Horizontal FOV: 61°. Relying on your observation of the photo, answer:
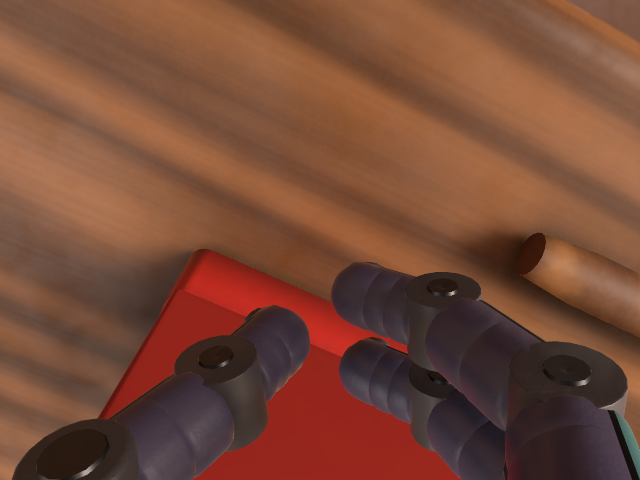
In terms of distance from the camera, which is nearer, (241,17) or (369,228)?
(241,17)

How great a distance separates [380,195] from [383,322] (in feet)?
0.613

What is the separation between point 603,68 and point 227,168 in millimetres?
173

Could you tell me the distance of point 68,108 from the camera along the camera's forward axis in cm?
25.2

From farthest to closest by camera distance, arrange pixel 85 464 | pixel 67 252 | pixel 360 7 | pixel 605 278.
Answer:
1. pixel 67 252
2. pixel 605 278
3. pixel 360 7
4. pixel 85 464

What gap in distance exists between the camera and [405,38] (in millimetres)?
233

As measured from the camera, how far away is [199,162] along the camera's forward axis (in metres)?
0.260

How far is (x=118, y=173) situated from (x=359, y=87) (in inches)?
4.82

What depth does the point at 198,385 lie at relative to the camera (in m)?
0.073

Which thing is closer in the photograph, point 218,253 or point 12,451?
point 218,253

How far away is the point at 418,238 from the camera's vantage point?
0.894 ft

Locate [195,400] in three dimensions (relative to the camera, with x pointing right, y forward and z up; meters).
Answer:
(-0.016, 0.072, -0.021)

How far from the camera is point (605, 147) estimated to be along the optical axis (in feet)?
0.819

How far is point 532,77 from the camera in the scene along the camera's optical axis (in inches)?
9.36

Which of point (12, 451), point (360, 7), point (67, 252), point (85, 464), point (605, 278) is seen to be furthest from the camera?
point (12, 451)

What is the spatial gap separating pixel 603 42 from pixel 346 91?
11.1 cm

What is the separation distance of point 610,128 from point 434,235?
3.61 inches

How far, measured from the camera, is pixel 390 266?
28.0 centimetres

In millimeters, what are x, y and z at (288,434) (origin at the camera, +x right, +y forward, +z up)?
(-10, 171, -61)

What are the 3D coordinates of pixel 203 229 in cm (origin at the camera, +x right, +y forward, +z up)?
(-5.9, 27.5, 0.5)

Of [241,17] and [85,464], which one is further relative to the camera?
[241,17]

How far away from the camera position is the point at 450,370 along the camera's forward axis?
69 millimetres

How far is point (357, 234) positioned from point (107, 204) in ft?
0.411
